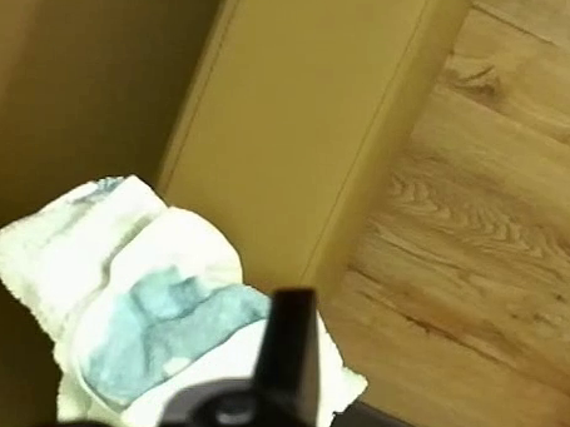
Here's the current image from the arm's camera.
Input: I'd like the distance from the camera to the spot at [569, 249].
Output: 1.185 m
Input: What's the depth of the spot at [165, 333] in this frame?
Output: 0.510 m
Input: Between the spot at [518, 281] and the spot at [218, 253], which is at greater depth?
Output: the spot at [518, 281]
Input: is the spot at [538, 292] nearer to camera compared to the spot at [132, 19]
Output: no
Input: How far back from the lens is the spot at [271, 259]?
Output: 0.532 m
